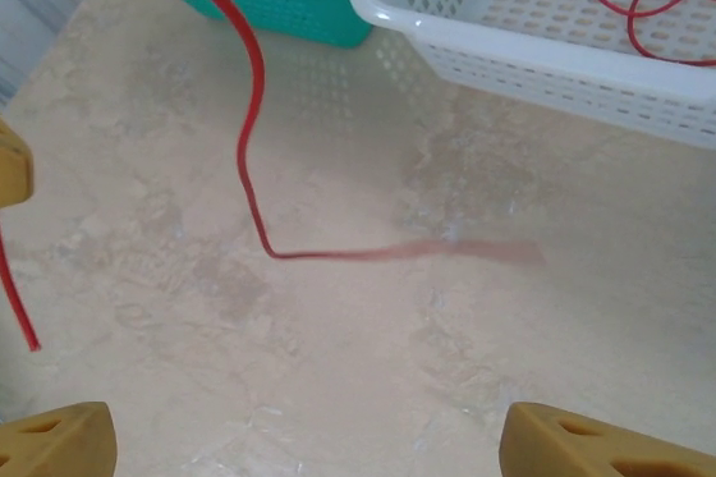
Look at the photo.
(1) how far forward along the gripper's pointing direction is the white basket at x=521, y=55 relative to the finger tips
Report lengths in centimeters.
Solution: 19.6 centimeters from the fingertips.
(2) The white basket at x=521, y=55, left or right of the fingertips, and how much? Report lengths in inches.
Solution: 4.1 inches to the right, roughly.
